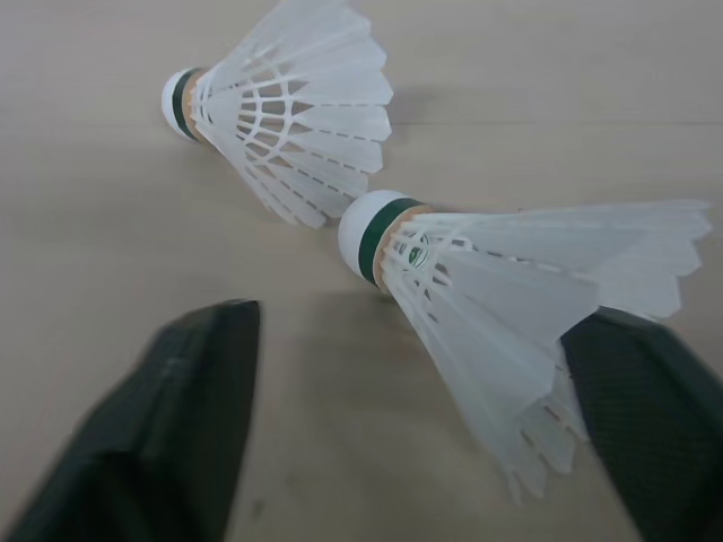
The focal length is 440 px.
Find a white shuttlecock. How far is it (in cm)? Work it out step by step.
Location: (292, 104)
Edges: (237, 169), (368, 22)
Size in the image = sqrt((368 - 237)**2 + (169 - 22)**2) = 197 px
Physical size ~ 6.5 cm
Distance from the camera = focal length * physical size / size in the image = 440 * 6.5 / 197 = 14.5 cm
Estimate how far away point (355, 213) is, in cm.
12.6
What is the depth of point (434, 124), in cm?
17.0
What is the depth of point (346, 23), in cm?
14.3
